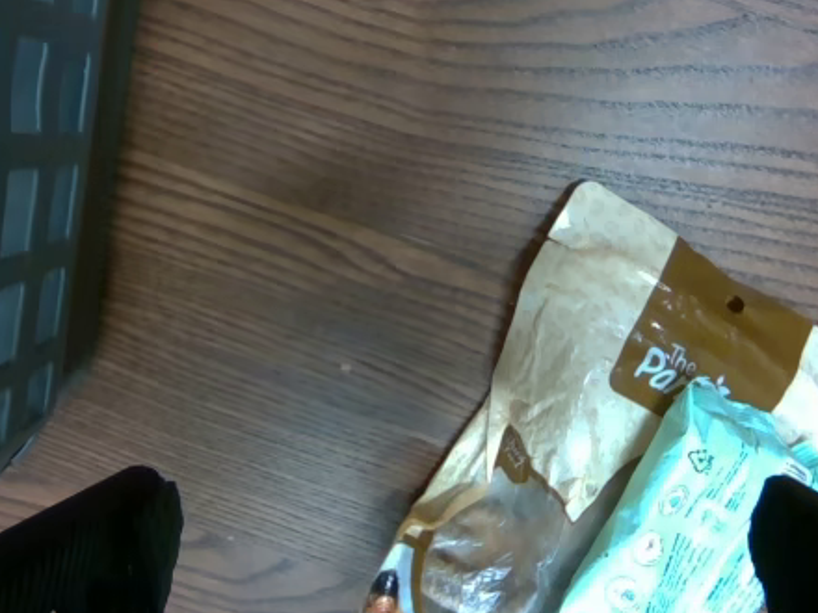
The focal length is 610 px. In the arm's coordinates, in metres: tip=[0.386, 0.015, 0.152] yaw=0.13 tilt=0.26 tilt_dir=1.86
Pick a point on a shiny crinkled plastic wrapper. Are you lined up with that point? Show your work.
Shiny crinkled plastic wrapper: pixel (634, 324)
Going straight down, the gripper lands at: (471, 296)
Offset right in the image ≈ 0.060 m
Offset up in the image ≈ -0.003 m
Image right, in the arm's axes = (cos(yaw), sin(yaw)) = (cos(0.13), sin(0.13)) = (0.992, 0.130)
Image up, in the arm's axes = (-sin(yaw), cos(yaw)) = (-0.130, 0.992)
Move = offset right * image right + offset up * image up = 0.060 * (0.992, 0.130) + (-0.003) * (-0.130, 0.992) = (0.060, 0.005) m
Target = tip + move = (0.386, 0.015) + (0.060, 0.005) = (0.446, 0.020) m
Length of the move = sqrt(0.060^2 + 0.005^2) = 0.060 m
Lined up (within 0.02 m)? 0.060 >= 0.02, so no
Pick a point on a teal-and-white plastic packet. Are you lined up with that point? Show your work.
Teal-and-white plastic packet: pixel (664, 573)
Going straight down, the gripper lands at: (471, 296)
Offset right in the image ≈ 0.071 m
Offset up in the image ≈ -0.089 m
Image right, in the arm's axes = (cos(yaw), sin(yaw)) = (cos(0.13), sin(0.13)) = (0.992, 0.130)
Image up, in the arm's axes = (-sin(yaw), cos(yaw)) = (-0.130, 0.992)
Move = offset right * image right + offset up * image up = 0.071 * (0.992, 0.130) + (-0.089) * (-0.130, 0.992) = (0.082, -0.079) m
Target = tip + move = (0.386, 0.015) + (0.082, -0.079) = (0.468, -0.064) m
Length of the move = sqrt(0.082^2 + (-0.079)^2) = 0.114 m
Lined up (within 0.02 m)? 0.114 >= 0.02, so no
